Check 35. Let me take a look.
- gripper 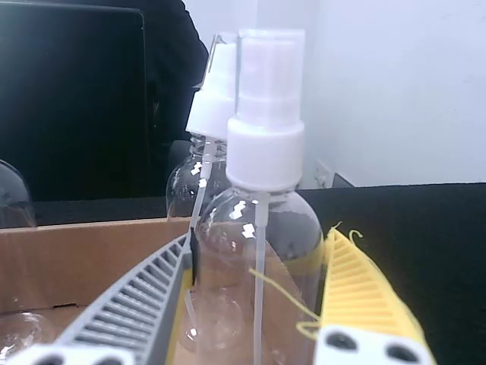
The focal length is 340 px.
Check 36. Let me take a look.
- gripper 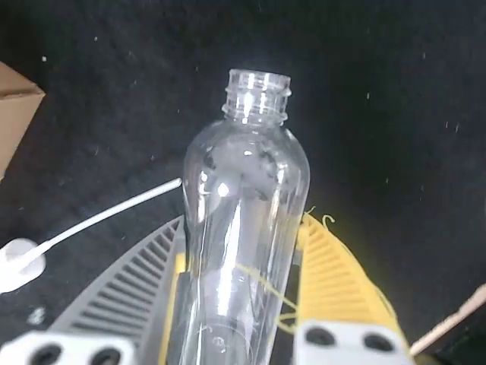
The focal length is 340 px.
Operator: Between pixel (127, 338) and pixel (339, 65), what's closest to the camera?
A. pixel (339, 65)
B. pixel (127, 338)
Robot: B.
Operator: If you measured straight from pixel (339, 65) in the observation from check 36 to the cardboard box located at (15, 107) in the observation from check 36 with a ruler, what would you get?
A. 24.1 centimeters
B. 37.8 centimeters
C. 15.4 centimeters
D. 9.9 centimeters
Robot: C.
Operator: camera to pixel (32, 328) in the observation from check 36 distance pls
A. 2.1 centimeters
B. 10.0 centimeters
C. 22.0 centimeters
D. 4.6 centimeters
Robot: C.
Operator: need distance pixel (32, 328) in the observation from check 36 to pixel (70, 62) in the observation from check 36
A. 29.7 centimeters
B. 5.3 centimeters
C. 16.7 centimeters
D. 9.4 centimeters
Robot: C.
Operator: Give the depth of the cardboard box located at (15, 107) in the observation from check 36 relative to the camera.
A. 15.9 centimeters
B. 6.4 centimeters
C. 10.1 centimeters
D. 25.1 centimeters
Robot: A.
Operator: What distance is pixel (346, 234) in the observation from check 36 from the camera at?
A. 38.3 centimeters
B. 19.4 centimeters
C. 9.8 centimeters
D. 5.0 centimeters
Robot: B.
